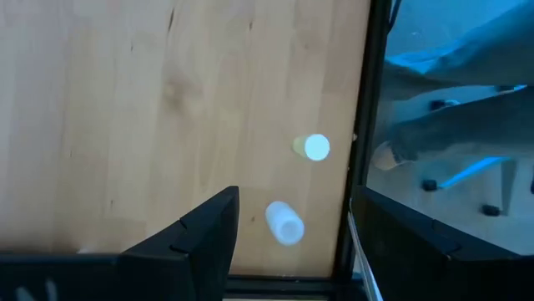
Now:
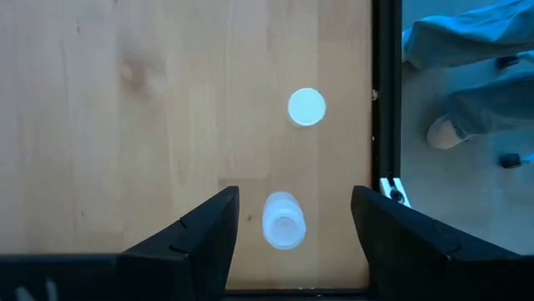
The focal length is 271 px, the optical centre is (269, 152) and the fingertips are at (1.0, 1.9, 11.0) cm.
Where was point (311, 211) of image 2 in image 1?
[304, 219]
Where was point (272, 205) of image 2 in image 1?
[279, 213]
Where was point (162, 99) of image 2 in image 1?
[196, 117]
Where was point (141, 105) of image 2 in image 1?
[177, 120]
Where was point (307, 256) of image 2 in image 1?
[292, 250]
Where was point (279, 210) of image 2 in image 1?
[285, 217]
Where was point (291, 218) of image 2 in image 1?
[295, 224]
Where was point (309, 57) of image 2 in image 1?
[313, 104]
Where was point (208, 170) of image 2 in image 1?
[225, 179]
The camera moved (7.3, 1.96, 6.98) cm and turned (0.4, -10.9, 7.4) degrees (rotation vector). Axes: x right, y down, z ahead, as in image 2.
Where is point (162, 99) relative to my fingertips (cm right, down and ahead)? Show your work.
Match in image 1: (196, 117)
Lens distortion: small
Without the rotation = (196, 117) rotated by (-0.4, 10.9, -7.4) degrees = (246, 126)
Disparity in x = 246 - 162 = 84 px
Pixels from centre = 246 - 269 = -23 px
Depth = (focal length * move right - pixels from centre * move ahead) / disparity = (271 * 7.3 - (-23) * 6.98) / 84 = (1978.3 - (-160.54)) / 84 = 2138.84 / 84 = 25.5 cm
Right of the camera: about -10.2 cm
Down from the camera: about -5.1 cm
Offset = (right, down, depth) - fingertips = (-10.2, -5.1, 25.5) - (1.0, 1.9, 11.0) = (-11.2, -7.0, 14.5) cm
Would closing now pinch that exact spot? no
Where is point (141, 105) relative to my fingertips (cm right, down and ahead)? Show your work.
Match in image 1: (177, 120)
Lens distortion: small
Without the rotation = (177, 120) rotated by (-0.4, 10.9, -7.4) degrees = (229, 132)
Disparity in x = 229 - 141 = 88 px
Pixels from centre = 229 - 269 = -40 px
Depth = (focal length * move right - pixels from centre * move ahead) / disparity = (271 * 7.3 - (-40) * 6.98) / 88 = (1978.3 - (-279.2)) / 88 = 2257.5 / 88 = 25.7 cm
Right of the camera = (x - centre x) * depth / focal length = (141 - 269) * 25.7 / 271 = -12.1 cm
Down from the camera = (y - centre y) * depth / focal length = (105 - 152) * 25.7 / 271 = -4.5 cm
Offset = (right, down, depth) - fingertips = (-12.1, -4.5, 25.7) - (1.0, 1.9, 11.0) = (-13.1, -6.4, 14.7) cm
Would closing now pinch that exact spot? no
